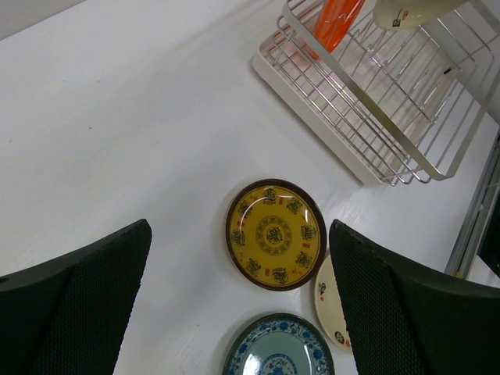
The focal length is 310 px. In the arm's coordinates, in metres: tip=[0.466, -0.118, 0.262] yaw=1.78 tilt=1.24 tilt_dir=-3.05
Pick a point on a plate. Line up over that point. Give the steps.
Plate: pixel (275, 224)
Spot straight below the gripper: (174, 267)
Offset right in the image ≈ 0.132 m
Offset up in the image ≈ 0.064 m
Image right, in the arm's axes = (cos(yaw), sin(yaw)) = (cos(1.78), sin(1.78)) = (-0.208, 0.978)
Image up, in the arm's axes = (-sin(yaw), cos(yaw)) = (-0.978, -0.208)
Move = offset right * image right + offset up * image up = 0.132 * (-0.208, 0.978) + 0.064 * (-0.978, -0.208) = (-0.090, 0.116) m
Goal = tip + move = (0.466, -0.118) + (-0.090, 0.116) = (0.376, -0.002) m
Length of the move = sqrt((-0.090)^2 + 0.116^2) = 0.147 m
Lined up already (within 0.02 m)? 0.147 >= 0.02, so no
